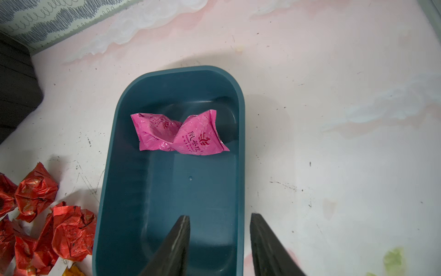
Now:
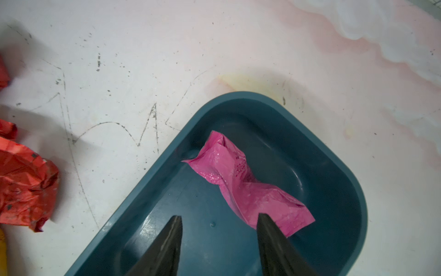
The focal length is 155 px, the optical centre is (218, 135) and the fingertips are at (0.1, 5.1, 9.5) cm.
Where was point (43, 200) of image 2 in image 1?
[89, 232]
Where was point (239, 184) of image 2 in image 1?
[167, 131]
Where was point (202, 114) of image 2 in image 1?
[117, 112]
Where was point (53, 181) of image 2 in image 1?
[92, 219]
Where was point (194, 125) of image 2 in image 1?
[116, 121]
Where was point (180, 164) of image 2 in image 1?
[146, 155]
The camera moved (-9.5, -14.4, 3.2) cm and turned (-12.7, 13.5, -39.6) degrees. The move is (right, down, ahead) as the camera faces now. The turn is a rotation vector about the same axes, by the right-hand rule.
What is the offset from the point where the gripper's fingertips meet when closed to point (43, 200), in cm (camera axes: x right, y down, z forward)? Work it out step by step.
In image 1: (89, 232)
Lens distortion: small
With the camera's turn undone = (89, 232) rotated by (12.7, -13.5, 39.6) degrees = (-12, 74)
Parallax in y = 74 − 200 = -126 px
Pixels from centre = 74 − 135 = -61 px
Depth = (focal length × move down − pixels from centre × move ahead) / parallax = (155 × (-14.4) − (-61) × 3.2) / (-126) = (-2232 − (-195.2)) / (-126) = -2036.8 / (-126) = 16.2 cm
Right of the camera ≈ -18.3 cm
Down from the camera ≈ 6.3 cm
Offset = (right, down, depth) − fingertips = (-18.3, 6.3, 16.2) − (0.1, 5.1, 9.5) = (-18.4, 1.2, 6.7) cm
If I closed now, would that point be between the fingertips? no
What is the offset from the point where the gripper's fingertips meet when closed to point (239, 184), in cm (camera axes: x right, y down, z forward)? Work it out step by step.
In image 1: (167, 131)
Lens distortion: small
With the camera's turn undone = (167, 131) rotated by (12.7, -13.5, 39.6) degrees = (151, 45)
Parallax in y = 45 − 184 = -139 px
Pixels from centre = 45 − 135 = -90 px
Depth = (focal length × move down − pixels from centre × move ahead) / parallax = (155 × (-14.4) − (-90) × 3.2) / (-139) = (-2232 − (-288)) / (-139) = -1944 / (-139) = 14.0 cm
Right of the camera ≈ 2.0 cm
Down from the camera ≈ 4.1 cm
Offset = (right, down, depth) − fingertips = (2.0, 4.1, 14.0) − (0.1, 5.1, 9.5) = (1.9, -1.0, 4.5) cm
If I closed now, would that point be between the fingertips? no
